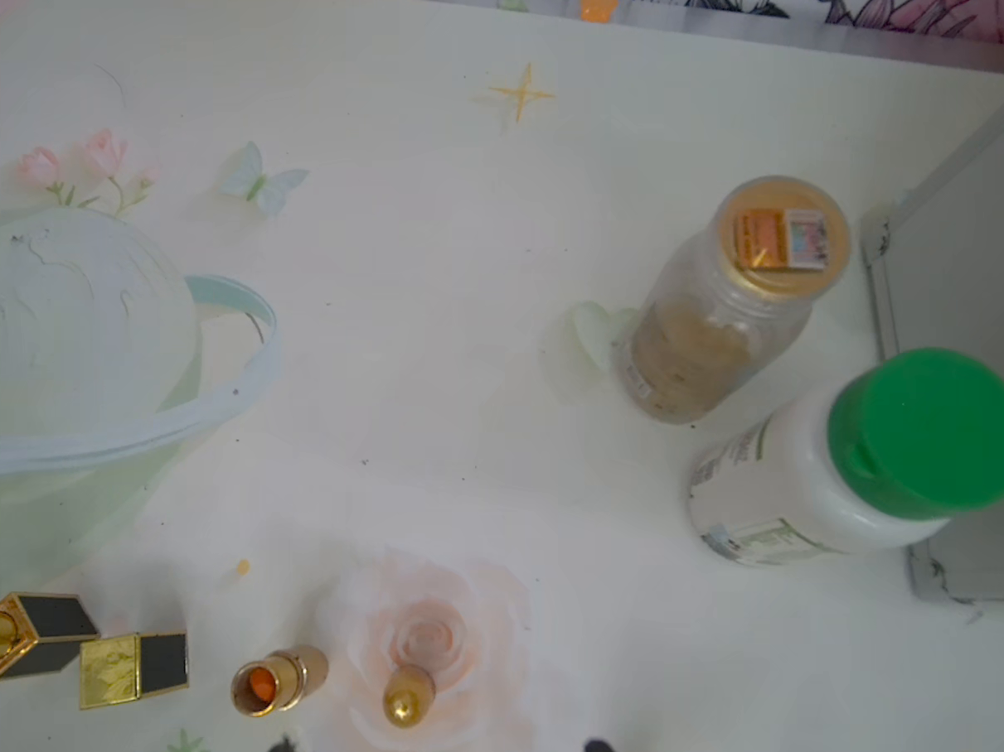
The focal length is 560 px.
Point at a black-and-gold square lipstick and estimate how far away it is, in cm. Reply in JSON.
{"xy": [29, 634], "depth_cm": 21.2}
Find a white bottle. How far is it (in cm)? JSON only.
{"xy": [896, 448], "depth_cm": 13.9}
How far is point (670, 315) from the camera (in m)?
0.202
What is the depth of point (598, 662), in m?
0.232
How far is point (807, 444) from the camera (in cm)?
16.1
